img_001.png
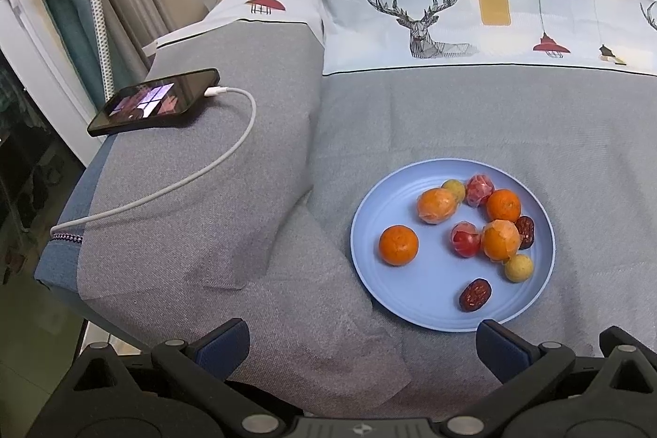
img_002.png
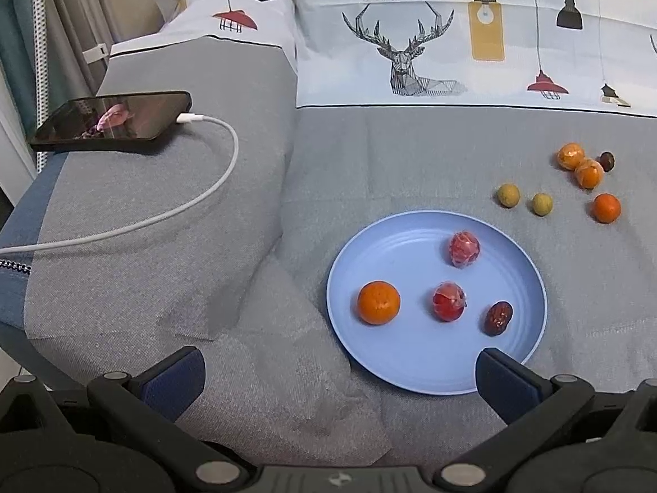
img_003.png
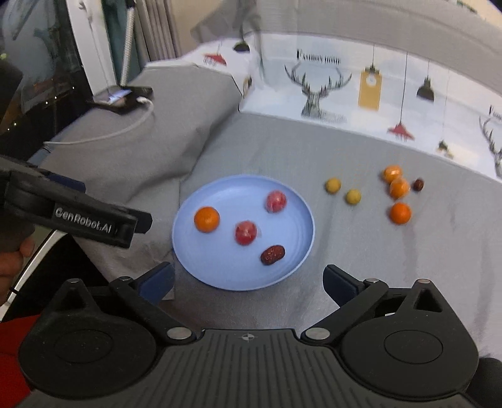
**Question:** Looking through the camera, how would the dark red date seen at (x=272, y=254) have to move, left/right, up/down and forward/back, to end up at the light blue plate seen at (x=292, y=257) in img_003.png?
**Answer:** 1.0 inches to the right, 0.2 inches down, 0.2 inches forward

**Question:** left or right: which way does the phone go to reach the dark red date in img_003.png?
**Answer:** Right

